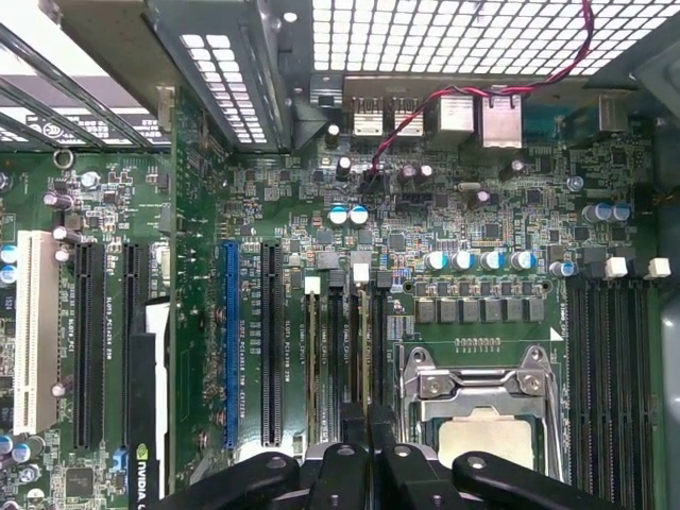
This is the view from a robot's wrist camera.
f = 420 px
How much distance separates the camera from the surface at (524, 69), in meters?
The surface at (524, 69) sits about 0.161 m away.

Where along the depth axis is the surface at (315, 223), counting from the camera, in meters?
Close to 0.197 m.

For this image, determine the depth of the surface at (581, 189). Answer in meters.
I'd say 0.204 m.

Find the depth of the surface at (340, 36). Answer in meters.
Depth: 0.138 m.

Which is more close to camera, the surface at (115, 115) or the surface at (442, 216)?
The surface at (115, 115) is closest.

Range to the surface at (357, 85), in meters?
Close to 0.169 m.

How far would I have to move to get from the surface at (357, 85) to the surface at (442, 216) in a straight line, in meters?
Roughly 0.072 m.

